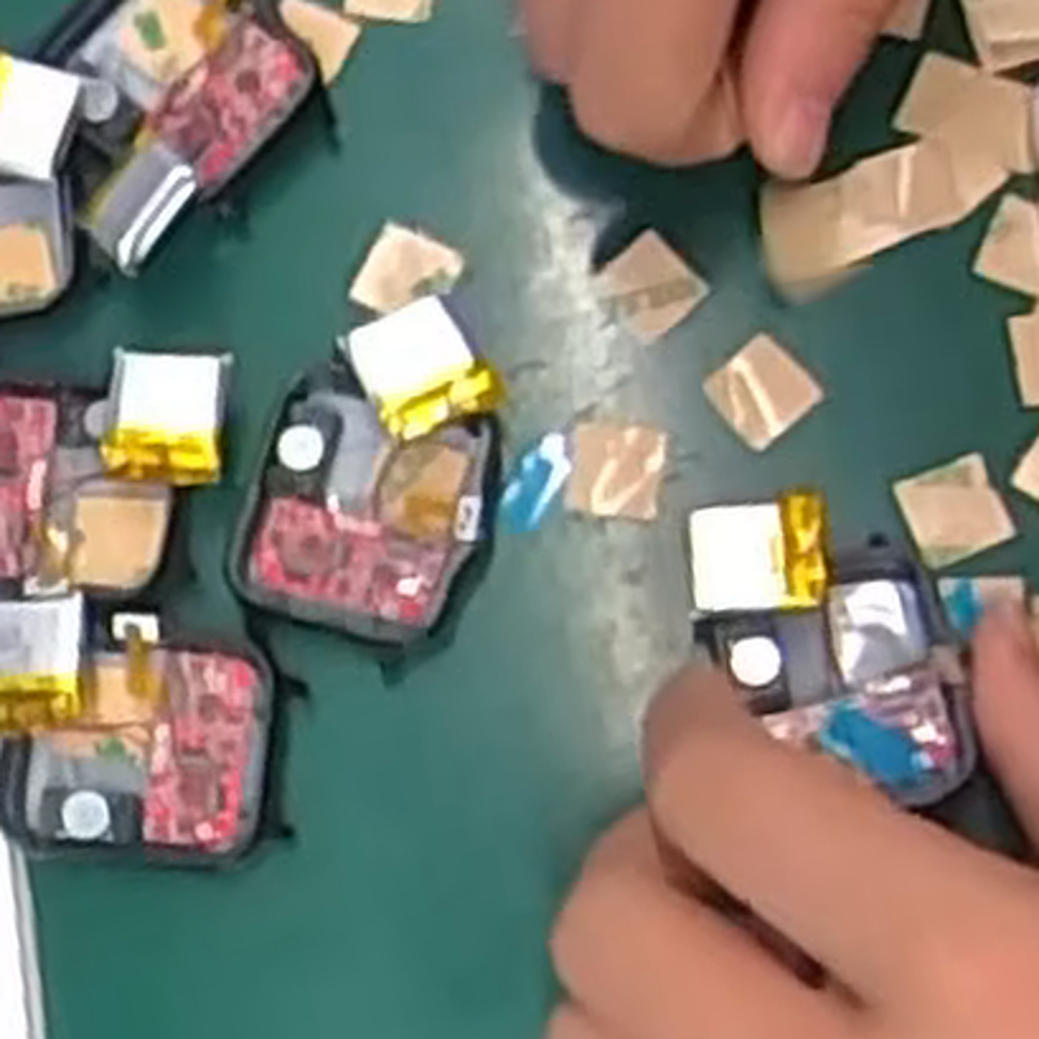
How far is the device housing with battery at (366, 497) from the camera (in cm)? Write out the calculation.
Endpoints: (441, 297), (332, 635)
Real span ≈ 5.7 cm
Span in the image = √((441 − 332)² + (635 − 297)²) = 355 px
Focal length ≈ 1980 px
Depth = focal length × real span ÷ span in the image = 1980 × 5.7 ÷ 355 = 31.8 cm
